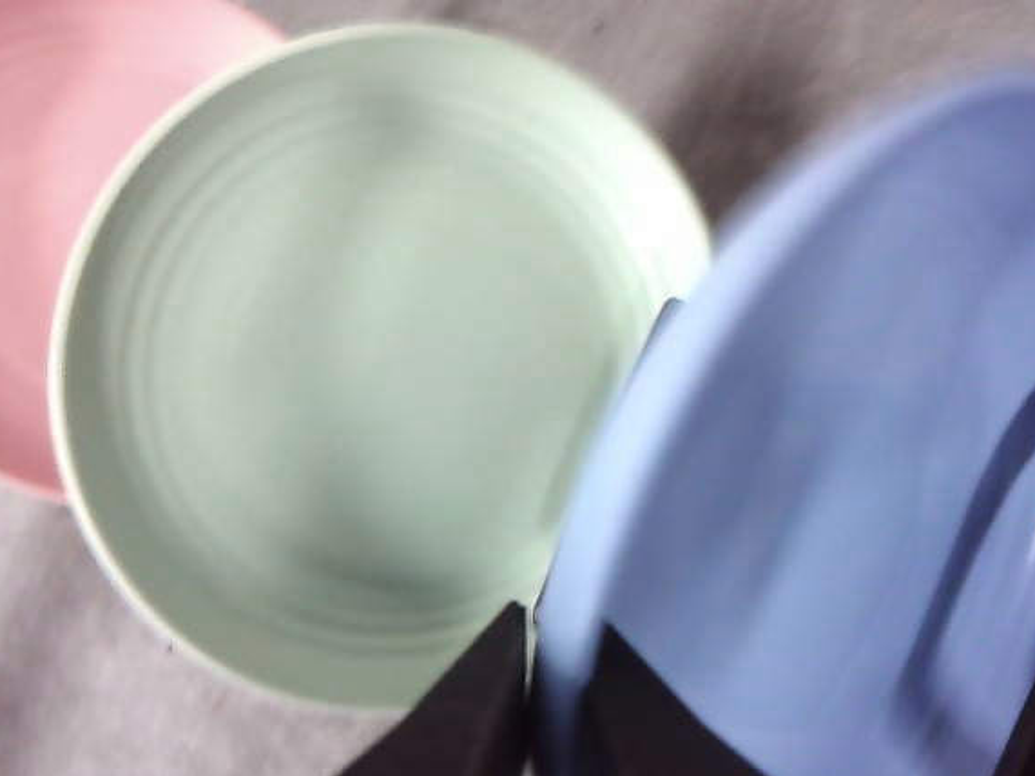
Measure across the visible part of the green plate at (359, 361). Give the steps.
Real size ≈ 18.8 cm
Edges: (189, 646), (502, 40)
Size in pixels = √((502 − 189)² + (646 − 40)²) = 682 px
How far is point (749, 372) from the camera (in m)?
0.14
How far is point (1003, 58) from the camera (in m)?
0.27
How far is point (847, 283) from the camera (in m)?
0.14
